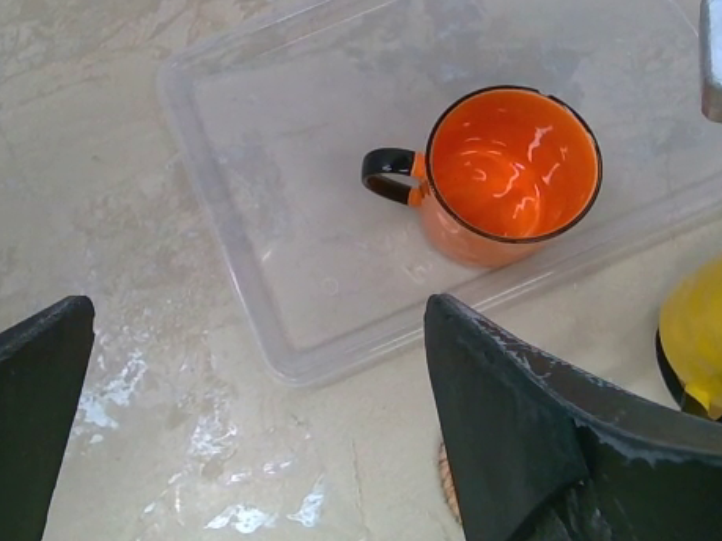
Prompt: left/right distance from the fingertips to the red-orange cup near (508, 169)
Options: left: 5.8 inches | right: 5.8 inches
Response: right: 5.8 inches

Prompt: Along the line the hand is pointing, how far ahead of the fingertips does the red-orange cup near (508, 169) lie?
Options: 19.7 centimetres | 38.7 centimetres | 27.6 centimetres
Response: 19.7 centimetres

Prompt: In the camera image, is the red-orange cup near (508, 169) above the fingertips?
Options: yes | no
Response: yes

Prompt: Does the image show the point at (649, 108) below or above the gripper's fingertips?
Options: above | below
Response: above

